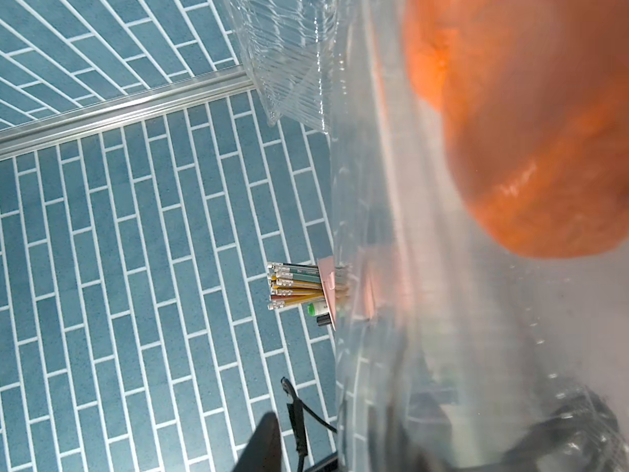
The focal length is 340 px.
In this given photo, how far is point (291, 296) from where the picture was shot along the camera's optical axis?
1.415 feet

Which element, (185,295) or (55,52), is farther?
(185,295)

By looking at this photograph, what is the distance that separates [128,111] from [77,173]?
0.142 metres

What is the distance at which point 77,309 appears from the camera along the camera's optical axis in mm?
620

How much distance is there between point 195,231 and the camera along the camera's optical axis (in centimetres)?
62.4

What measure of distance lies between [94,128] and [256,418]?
562 millimetres

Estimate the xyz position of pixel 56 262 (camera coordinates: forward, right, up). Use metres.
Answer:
(0.628, -0.459, -0.044)

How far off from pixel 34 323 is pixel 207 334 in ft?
1.009

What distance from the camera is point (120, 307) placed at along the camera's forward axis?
0.617 meters

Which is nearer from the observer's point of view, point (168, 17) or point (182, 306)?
point (168, 17)

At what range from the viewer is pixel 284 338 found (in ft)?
1.976

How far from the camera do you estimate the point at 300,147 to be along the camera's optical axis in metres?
0.630

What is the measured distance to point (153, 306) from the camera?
615 millimetres

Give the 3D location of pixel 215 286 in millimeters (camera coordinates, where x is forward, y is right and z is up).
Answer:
(614, -173, -81)

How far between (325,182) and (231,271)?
0.731 feet

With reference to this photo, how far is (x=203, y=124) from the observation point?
2.100 feet

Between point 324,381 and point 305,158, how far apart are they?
364 mm

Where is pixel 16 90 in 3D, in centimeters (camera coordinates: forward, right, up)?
(53.4, -45.8, 20.9)

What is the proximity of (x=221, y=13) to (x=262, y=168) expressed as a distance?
233 mm

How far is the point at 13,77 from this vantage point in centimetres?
50.9

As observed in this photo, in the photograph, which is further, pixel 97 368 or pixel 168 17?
pixel 97 368
